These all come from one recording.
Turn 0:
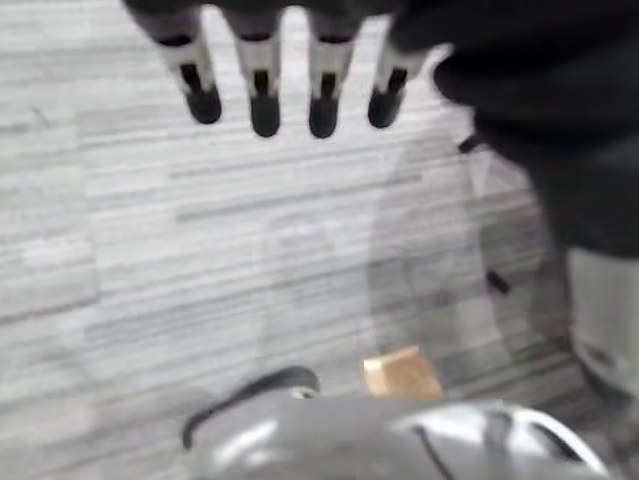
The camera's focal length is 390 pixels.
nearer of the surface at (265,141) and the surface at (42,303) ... The surface at (42,303).
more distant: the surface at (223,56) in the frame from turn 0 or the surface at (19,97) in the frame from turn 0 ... The surface at (223,56) in the frame from turn 0.
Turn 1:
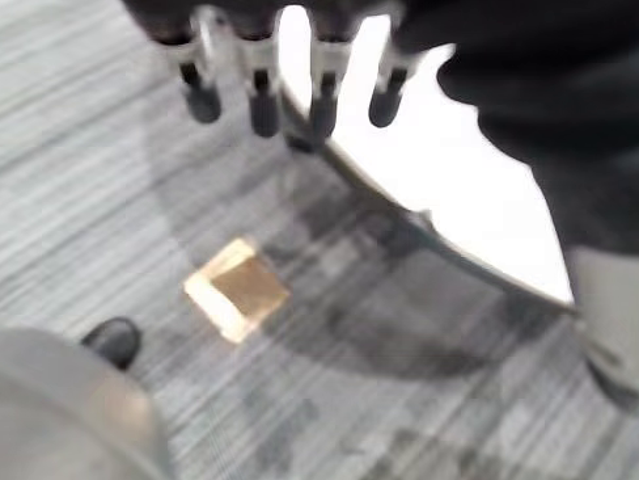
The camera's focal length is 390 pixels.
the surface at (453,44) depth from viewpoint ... 67 millimeters.
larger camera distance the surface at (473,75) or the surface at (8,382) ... The surface at (8,382).
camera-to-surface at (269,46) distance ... 109 millimeters.
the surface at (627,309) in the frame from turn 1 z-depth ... 115 millimeters.
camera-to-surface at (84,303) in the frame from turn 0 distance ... 452 millimeters.
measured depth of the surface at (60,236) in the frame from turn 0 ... 460 millimeters.
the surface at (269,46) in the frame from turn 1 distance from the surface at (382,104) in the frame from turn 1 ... 46 millimeters.
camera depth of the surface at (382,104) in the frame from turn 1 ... 138 millimeters.
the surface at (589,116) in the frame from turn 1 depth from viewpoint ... 76 millimeters.
